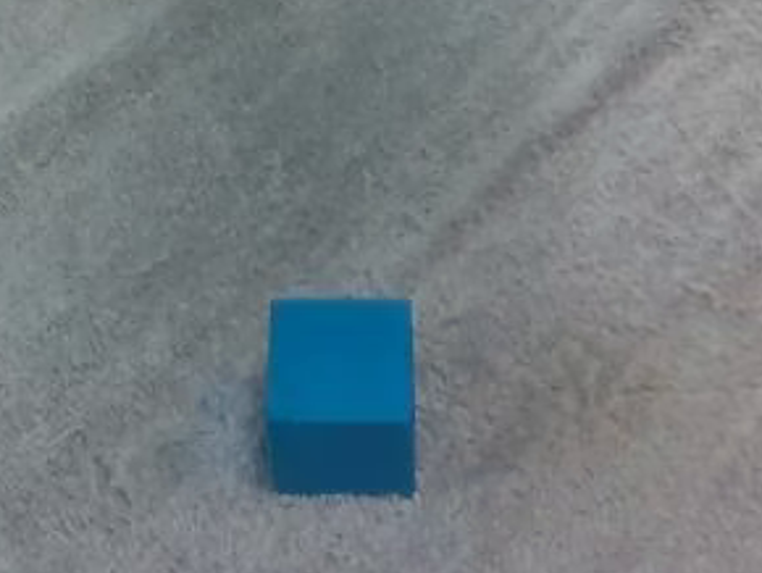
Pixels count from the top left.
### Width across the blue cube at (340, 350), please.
about 3.9 centimetres

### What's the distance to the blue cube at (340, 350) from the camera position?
about 43.5 centimetres

